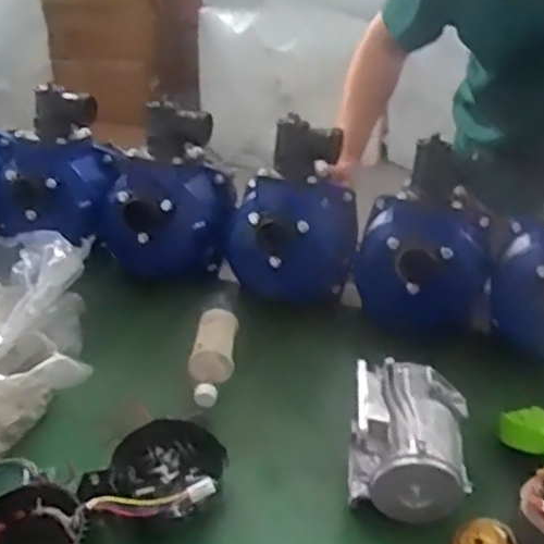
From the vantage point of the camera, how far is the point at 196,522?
97.9 centimetres

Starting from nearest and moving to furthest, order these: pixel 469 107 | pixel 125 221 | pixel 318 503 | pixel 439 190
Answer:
1. pixel 318 503
2. pixel 439 190
3. pixel 125 221
4. pixel 469 107

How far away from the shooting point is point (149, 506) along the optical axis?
0.92 meters

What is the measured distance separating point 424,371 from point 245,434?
10.57 inches

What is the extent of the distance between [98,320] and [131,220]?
7.56 inches

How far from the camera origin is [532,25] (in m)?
1.19

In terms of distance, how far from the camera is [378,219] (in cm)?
119.9

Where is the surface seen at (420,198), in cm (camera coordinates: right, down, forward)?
(22.1, -11.0, 114.7)

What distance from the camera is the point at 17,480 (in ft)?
3.21

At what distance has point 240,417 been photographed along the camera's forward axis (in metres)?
1.11

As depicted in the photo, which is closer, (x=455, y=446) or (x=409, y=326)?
(x=455, y=446)

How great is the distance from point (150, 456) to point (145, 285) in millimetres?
398

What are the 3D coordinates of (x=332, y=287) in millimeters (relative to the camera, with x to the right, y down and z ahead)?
(99, 26, 1274)

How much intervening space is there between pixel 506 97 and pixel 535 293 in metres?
0.38

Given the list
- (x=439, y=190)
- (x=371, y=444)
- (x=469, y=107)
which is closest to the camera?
(x=371, y=444)

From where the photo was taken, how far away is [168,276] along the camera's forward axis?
134.4 cm

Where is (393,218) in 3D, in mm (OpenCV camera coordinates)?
(184, -82, 1170)

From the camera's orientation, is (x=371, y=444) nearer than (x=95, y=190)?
Yes

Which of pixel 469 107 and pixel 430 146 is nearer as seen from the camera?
pixel 430 146

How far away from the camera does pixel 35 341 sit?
3.830 feet

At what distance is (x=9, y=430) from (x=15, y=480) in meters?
0.10

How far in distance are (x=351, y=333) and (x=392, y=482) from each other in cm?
35.1

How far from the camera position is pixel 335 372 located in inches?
46.87
